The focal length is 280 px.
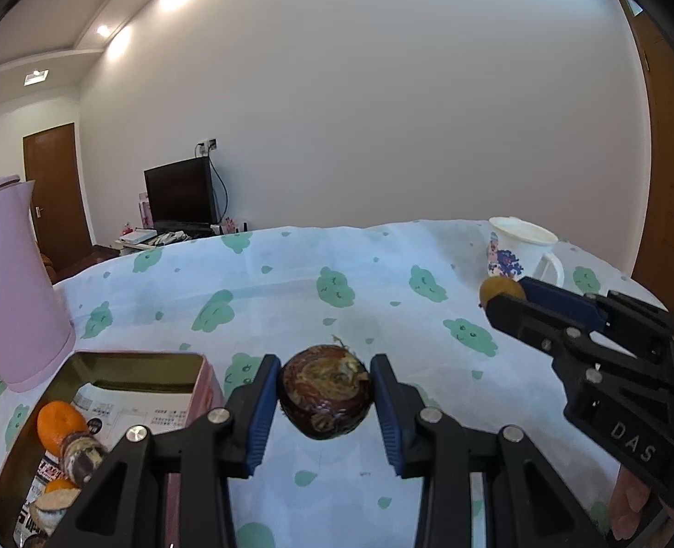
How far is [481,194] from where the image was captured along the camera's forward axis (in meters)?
1.099

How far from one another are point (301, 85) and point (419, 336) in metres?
1.414

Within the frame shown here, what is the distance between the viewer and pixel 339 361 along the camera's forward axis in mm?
107

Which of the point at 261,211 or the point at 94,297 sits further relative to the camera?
the point at 261,211

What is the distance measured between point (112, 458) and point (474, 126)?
1.342 m

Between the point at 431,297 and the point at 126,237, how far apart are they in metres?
2.329

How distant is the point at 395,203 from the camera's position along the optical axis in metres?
1.276

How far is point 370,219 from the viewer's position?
1.356 m

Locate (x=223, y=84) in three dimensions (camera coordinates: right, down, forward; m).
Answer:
(-0.675, -1.182, 1.341)

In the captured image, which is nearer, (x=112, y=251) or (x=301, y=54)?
(x=301, y=54)

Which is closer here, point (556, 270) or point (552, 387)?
point (552, 387)

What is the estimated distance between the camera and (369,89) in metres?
1.097

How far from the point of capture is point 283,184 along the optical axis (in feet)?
4.811

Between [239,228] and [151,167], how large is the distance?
3.982ft

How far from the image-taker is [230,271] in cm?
33.4

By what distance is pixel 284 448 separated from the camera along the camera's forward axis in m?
0.155

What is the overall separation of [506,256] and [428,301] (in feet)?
0.370

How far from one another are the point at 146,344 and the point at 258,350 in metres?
0.131

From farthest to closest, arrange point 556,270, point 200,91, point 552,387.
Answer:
1. point 200,91
2. point 556,270
3. point 552,387

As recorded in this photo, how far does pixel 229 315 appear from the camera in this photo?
0.968 feet

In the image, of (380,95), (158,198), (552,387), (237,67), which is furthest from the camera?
(158,198)

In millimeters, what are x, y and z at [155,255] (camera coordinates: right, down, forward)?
(-247, -29, 326)

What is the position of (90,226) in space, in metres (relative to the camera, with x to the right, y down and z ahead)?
(-3.459, -0.740, 2.805)
